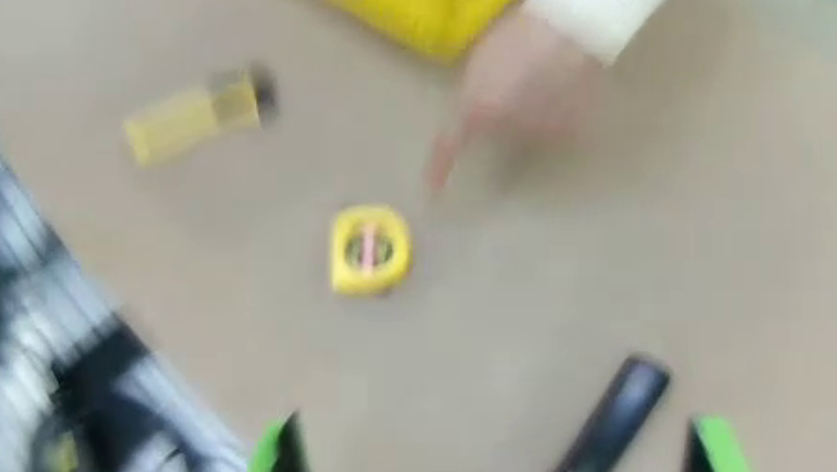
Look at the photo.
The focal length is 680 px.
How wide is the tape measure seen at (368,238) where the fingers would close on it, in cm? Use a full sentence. The physical width of the tape measure seen at (368,238) comes out to 6.0 cm.
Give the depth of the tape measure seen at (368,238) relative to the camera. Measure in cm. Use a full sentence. The tape measure seen at (368,238) sits 50.4 cm from the camera.
